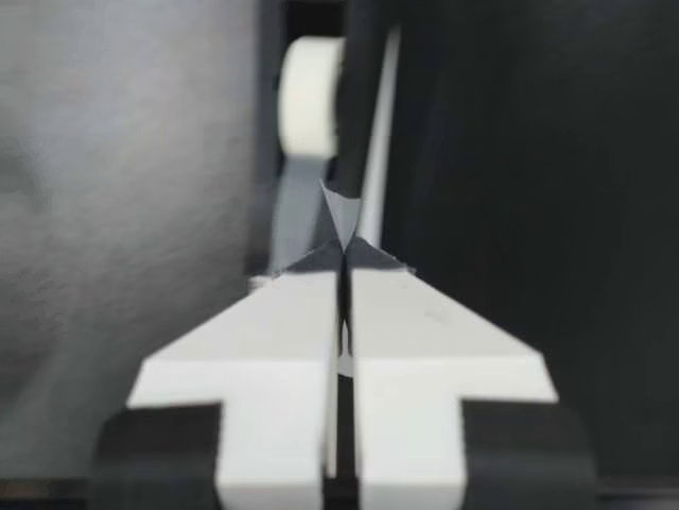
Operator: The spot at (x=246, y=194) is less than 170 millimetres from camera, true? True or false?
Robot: false
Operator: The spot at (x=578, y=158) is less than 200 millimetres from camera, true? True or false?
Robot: false
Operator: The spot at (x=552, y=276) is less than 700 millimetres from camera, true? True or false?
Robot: true
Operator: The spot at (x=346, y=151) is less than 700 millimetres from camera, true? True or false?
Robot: true
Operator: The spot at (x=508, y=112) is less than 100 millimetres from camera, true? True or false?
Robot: false
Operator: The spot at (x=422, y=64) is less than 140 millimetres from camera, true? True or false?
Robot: false
